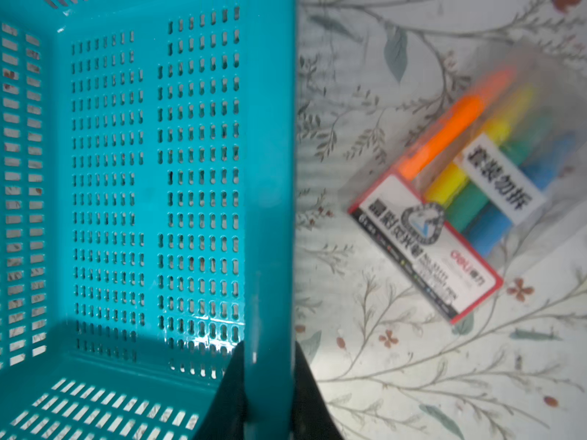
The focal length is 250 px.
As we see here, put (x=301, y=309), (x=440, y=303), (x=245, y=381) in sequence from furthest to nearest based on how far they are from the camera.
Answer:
1. (x=301, y=309)
2. (x=440, y=303)
3. (x=245, y=381)

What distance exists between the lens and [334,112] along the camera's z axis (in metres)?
0.179

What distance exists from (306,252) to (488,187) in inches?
4.57

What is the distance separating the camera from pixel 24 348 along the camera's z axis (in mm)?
180

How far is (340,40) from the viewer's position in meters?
0.176

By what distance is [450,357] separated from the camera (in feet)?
0.596

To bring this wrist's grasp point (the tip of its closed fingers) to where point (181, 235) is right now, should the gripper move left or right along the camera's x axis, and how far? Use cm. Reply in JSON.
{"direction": "left", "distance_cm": 7.6}

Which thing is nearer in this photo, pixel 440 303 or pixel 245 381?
pixel 245 381

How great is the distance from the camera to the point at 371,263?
183mm

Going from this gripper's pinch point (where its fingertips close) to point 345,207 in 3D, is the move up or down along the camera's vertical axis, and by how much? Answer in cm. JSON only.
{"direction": "up", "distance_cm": 5.7}

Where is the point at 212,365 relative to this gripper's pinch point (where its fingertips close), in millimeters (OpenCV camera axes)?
(-51, 54, 87)

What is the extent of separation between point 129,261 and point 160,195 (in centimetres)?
5.7

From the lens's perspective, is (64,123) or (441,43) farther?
(64,123)

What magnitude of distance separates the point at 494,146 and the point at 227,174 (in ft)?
0.544

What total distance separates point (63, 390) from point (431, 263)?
0.281 meters

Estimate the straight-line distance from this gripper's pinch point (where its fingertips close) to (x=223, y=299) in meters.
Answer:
0.093

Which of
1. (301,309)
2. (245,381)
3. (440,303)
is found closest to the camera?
(245,381)

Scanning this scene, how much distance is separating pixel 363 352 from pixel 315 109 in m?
0.168

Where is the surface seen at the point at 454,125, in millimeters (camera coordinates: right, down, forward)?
(97, -55, 160)

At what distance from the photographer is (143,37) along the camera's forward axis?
17.8 cm

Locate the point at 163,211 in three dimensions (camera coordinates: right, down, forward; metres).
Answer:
(-0.101, -0.006, 0.182)

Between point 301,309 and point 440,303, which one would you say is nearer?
point 440,303

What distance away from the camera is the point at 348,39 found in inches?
6.93

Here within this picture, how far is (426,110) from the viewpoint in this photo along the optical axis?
0.572 ft

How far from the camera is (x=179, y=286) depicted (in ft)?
0.603

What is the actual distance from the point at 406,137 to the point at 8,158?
0.975 feet

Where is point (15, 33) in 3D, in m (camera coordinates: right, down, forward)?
(-0.218, -0.137, 0.169)
